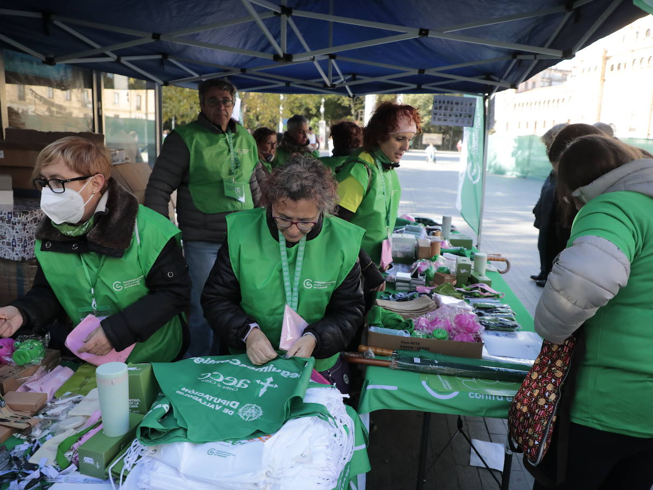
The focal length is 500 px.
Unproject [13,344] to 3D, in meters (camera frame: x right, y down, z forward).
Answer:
(-1.29, 0.41, 2.06)

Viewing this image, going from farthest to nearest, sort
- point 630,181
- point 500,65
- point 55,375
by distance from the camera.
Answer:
point 500,65
point 55,375
point 630,181

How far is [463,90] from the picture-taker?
583 cm

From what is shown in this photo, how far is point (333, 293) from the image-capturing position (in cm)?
220

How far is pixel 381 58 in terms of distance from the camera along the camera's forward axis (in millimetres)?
4918

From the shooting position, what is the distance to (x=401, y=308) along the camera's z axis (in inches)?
113

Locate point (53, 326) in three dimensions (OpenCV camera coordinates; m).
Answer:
(-1.24, 0.37, 2.28)

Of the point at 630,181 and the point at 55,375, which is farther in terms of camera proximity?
the point at 55,375

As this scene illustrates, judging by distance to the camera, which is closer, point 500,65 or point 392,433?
point 392,433

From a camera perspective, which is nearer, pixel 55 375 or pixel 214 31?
pixel 55 375

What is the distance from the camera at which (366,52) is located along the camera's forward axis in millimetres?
4731

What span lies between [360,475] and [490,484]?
138 cm

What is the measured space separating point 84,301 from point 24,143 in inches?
105

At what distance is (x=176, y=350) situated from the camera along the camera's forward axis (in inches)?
89.3

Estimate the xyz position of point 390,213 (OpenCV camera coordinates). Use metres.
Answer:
(0.44, -0.22, 3.50)

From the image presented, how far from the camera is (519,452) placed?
1874 mm

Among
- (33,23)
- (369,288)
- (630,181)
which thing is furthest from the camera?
(33,23)

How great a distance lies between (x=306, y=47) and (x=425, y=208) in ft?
28.4

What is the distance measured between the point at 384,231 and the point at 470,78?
8.58ft

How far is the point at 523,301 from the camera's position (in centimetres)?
608

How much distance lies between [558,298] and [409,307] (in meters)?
1.38

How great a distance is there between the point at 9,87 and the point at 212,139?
99.8 inches

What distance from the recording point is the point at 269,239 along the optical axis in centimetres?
213
